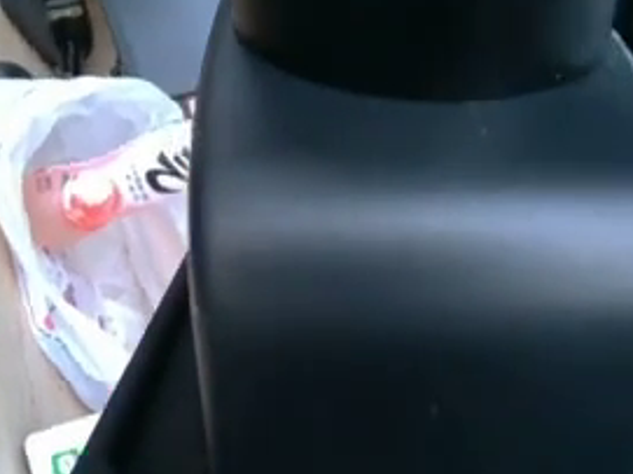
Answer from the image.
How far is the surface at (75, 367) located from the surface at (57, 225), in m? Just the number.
0.137
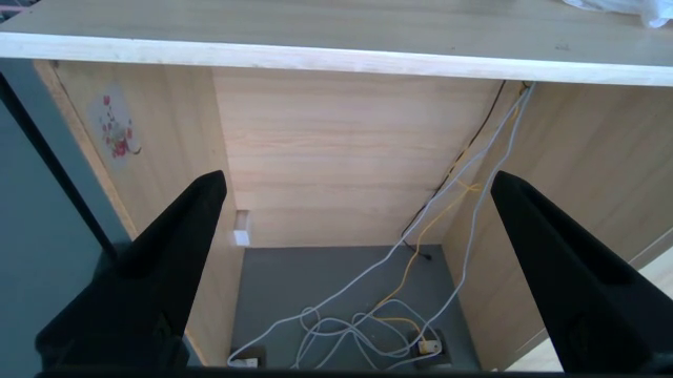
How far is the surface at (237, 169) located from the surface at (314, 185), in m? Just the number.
0.221
